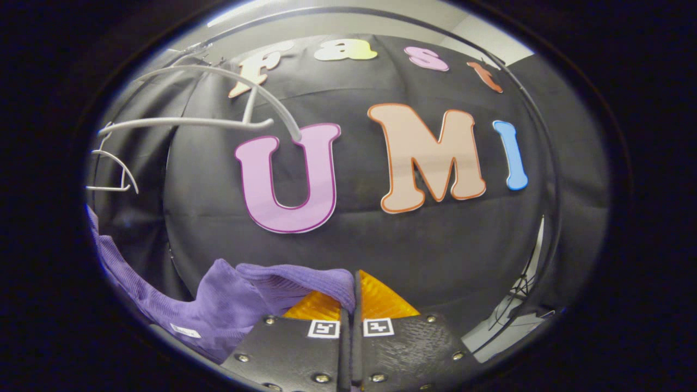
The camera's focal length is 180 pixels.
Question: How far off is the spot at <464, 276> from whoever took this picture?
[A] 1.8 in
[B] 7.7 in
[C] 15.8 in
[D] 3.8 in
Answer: [C] 15.8 in

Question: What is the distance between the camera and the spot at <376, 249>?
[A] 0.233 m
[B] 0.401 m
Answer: [B] 0.401 m

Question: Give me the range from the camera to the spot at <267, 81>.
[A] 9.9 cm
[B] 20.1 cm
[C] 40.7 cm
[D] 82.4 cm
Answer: [C] 40.7 cm

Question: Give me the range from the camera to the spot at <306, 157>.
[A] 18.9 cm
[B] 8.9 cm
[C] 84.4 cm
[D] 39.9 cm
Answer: [D] 39.9 cm

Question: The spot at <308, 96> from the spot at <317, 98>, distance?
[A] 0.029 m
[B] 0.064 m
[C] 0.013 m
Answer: [A] 0.029 m

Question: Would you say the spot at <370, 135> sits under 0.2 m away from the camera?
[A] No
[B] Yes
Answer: [A] No

